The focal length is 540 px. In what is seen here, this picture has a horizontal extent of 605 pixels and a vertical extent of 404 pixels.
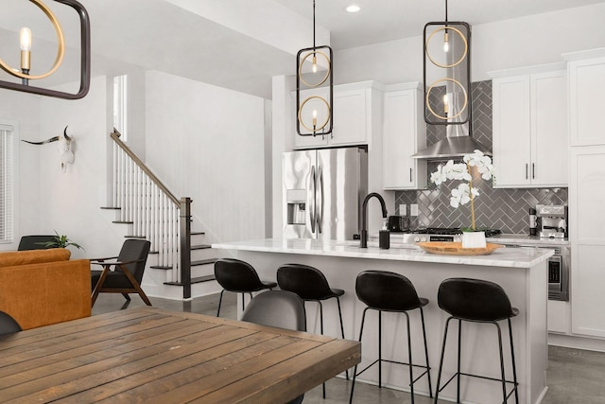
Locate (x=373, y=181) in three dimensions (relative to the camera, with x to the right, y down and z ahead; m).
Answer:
(0.82, -0.24, 6.24)

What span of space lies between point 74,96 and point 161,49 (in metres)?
3.36

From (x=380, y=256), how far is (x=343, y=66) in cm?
396

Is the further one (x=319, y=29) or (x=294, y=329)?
(x=319, y=29)

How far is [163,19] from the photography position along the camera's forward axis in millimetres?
4461

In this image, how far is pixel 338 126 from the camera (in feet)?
20.9

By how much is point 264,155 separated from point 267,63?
260 centimetres

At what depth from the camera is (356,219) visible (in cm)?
609

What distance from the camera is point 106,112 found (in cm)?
870

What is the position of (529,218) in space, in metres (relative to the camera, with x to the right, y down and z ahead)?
(2.38, 0.17, 5.66)

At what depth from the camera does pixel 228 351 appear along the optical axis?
209 centimetres

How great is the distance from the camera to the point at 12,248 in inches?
383

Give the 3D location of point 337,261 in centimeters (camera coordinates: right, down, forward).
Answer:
(26, 46, 414)

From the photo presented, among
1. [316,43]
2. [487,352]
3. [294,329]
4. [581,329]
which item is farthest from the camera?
[316,43]

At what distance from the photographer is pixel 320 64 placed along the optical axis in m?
6.24

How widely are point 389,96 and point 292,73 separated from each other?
1182 millimetres

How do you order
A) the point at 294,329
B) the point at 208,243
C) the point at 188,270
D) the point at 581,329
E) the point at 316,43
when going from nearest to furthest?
the point at 294,329 → the point at 581,329 → the point at 316,43 → the point at 188,270 → the point at 208,243

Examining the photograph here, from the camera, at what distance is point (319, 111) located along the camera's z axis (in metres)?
6.52

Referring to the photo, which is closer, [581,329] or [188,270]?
[581,329]

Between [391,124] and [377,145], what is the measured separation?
1.00 ft

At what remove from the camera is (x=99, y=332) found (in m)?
2.41

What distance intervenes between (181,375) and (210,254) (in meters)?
6.76

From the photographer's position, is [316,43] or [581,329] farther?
[316,43]
